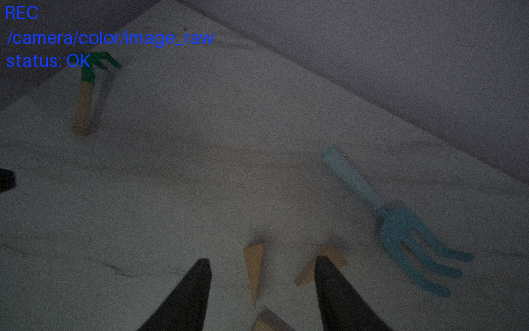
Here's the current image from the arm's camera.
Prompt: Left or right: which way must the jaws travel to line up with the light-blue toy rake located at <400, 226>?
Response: Right, I think.

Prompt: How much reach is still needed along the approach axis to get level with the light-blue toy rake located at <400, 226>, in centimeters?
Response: Roughly 13.3 cm ahead of the tips.

